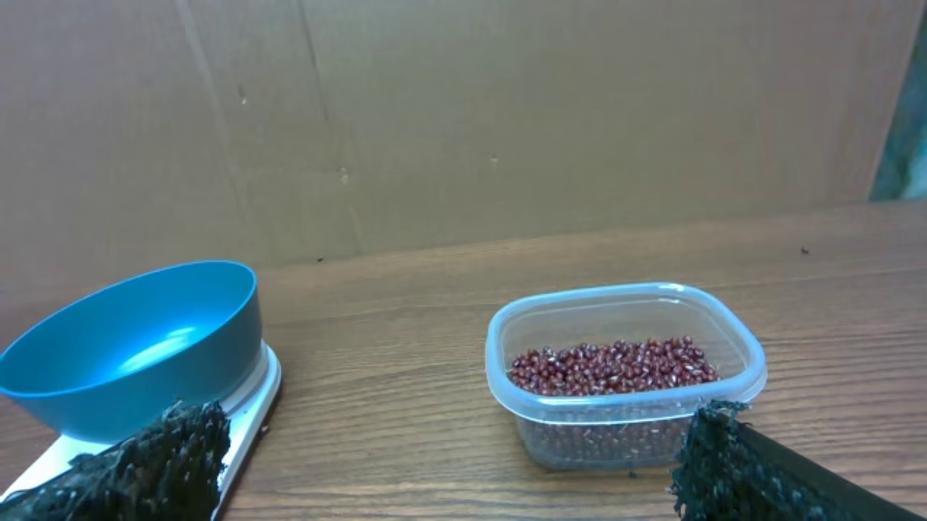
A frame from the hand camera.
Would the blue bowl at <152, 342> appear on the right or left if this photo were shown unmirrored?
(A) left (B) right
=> A
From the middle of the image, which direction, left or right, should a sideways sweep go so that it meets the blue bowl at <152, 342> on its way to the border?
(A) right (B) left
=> B
